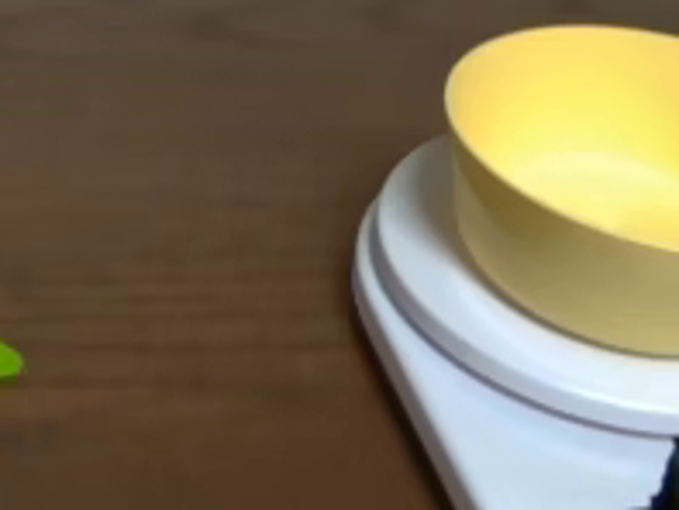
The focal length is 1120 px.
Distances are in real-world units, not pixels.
Distance between pixel column 122, row 156 and pixel column 656, row 356 please
No need to be exact. 21 cm.
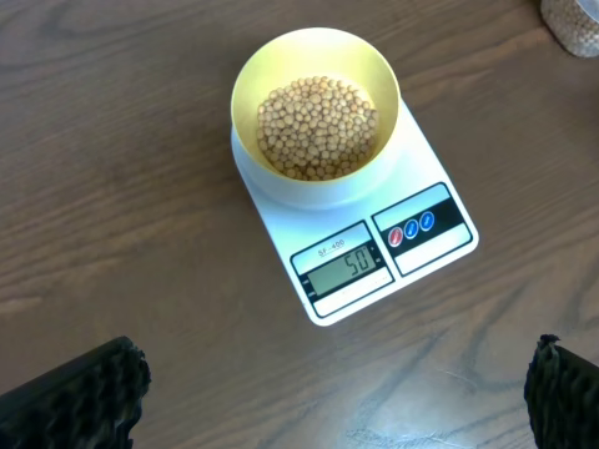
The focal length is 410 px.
Distance between pixel column 222, row 235 and pixel column 414, row 412 please
No need to be exact. 21 cm.
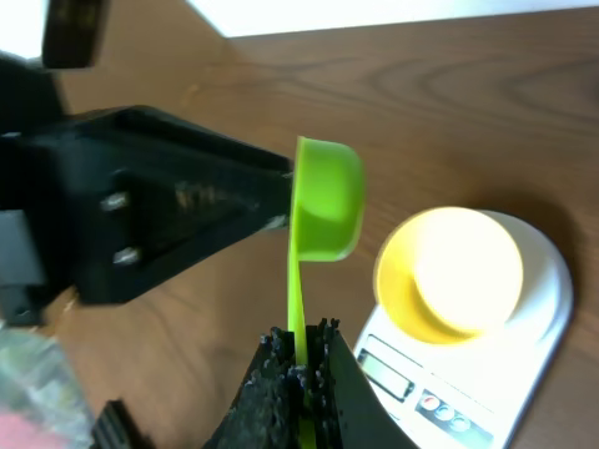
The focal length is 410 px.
Distance between pixel column 224, row 216 and pixel column 555, row 70 please
No need to be exact. 45 cm.
